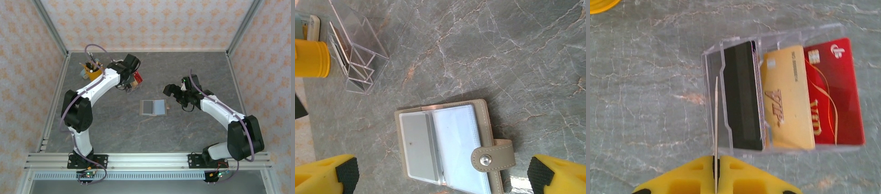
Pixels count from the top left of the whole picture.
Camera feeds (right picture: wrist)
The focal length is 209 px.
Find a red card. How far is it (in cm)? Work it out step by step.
Location: (835, 90)
Edges: (826, 41), (840, 144)
Size in pixels = √((840 - 826)² + (144 - 41)²) = 104 px
Real size ≈ 8.4 cm
Depth = focal length × real size / size in pixels = 209 × 8.4 / 104 = 16.9 cm
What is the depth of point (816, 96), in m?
0.177
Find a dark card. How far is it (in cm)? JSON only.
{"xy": [742, 96], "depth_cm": 18.7}
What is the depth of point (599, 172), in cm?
21.5
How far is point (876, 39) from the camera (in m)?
0.235
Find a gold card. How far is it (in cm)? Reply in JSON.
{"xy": [787, 98], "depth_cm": 17.7}
